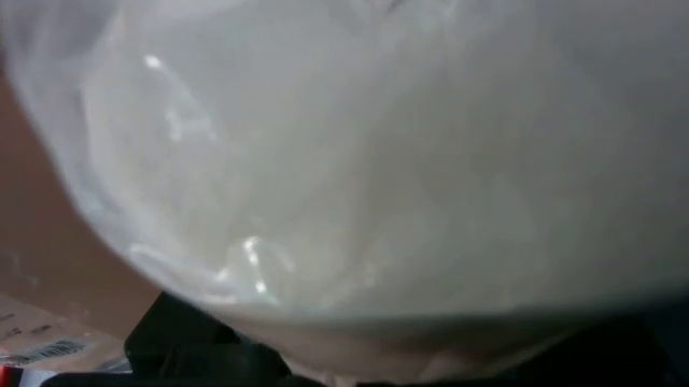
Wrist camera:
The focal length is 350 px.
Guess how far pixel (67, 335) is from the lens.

15.5 cm

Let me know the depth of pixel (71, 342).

15.8 cm

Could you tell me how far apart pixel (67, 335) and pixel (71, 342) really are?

0.5 cm

